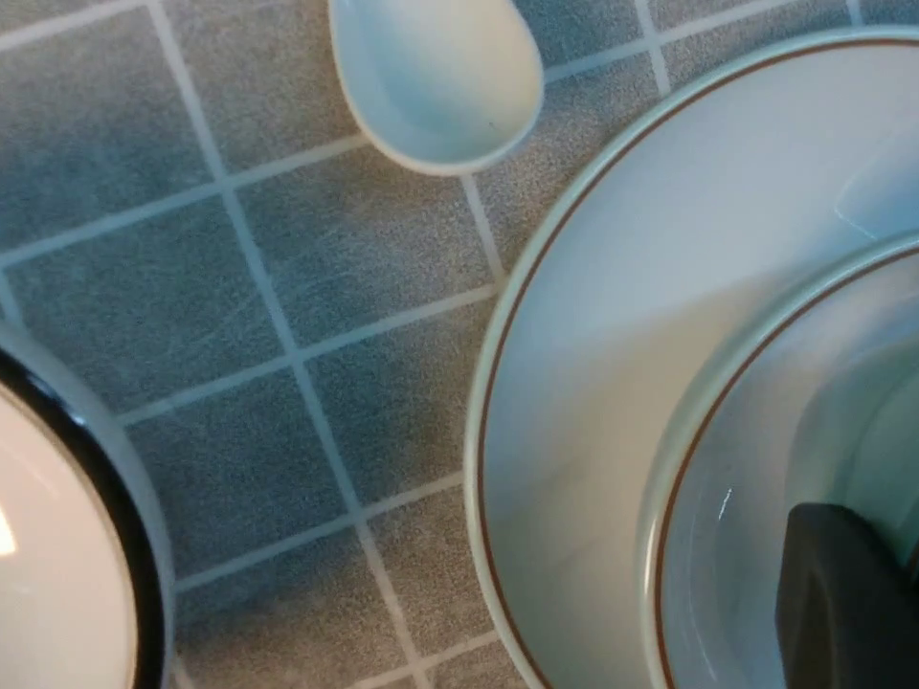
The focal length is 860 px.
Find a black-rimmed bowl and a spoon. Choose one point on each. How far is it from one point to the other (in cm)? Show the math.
Black-rimmed bowl: at (11, 536), depth: about 14.5 cm
Spoon: at (437, 80), depth: about 16.1 cm
Offset in the image plane: about 10.7 cm
Depth offset = 16.1 - 14.5 = 1.6 cm
Straight-line distance = sqrt(offset in the image plane^2 + depth offset^2) = sqrt(10.7^2 + 1.6^2) = 10.8 cm
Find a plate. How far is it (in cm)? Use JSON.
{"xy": [633, 240], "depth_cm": 17.4}
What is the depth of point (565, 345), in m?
0.173
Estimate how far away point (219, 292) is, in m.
0.176
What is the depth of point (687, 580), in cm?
18.1
